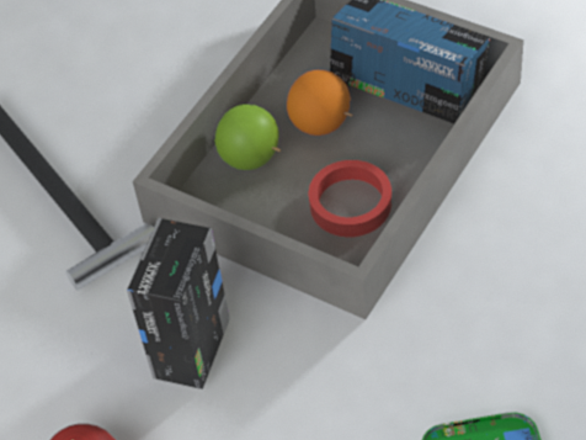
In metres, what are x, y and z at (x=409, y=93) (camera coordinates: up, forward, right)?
(0.154, 1.700, 0.141)

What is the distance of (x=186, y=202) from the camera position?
1572 mm

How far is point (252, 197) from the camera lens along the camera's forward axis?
166.2 centimetres

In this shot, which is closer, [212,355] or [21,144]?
[212,355]

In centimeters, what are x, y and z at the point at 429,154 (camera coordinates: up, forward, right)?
(7.8, 168.2, 16.3)

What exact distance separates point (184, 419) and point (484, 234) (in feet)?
1.330

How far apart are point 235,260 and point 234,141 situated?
0.141m

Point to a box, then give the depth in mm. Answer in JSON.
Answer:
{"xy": [180, 302], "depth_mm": 1378}

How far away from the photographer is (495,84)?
1.651 meters

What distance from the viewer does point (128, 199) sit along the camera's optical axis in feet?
5.512

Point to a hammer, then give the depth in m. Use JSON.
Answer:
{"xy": [69, 205], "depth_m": 1.649}

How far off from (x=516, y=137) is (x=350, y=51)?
0.745ft

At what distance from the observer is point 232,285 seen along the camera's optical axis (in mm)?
1590

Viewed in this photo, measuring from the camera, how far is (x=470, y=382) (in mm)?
1487

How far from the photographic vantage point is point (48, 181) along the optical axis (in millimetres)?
1674

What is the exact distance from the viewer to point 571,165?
165.9 centimetres

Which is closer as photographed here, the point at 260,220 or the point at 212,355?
the point at 212,355

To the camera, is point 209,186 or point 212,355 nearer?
point 212,355

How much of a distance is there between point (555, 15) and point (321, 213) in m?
0.450
